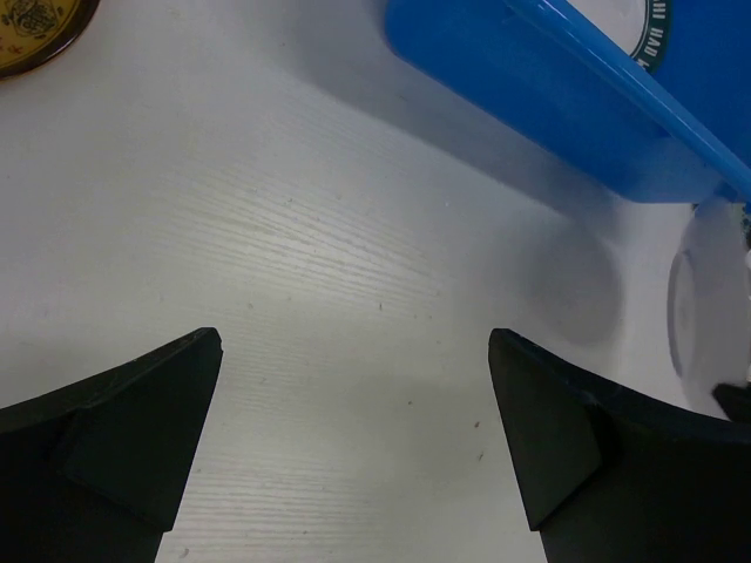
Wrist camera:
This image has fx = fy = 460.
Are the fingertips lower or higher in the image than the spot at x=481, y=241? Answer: lower
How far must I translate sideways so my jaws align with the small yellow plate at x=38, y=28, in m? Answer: left: 0.149 m
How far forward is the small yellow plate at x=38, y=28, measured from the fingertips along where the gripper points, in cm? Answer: 14.2 cm
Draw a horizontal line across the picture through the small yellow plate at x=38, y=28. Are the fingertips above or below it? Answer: below
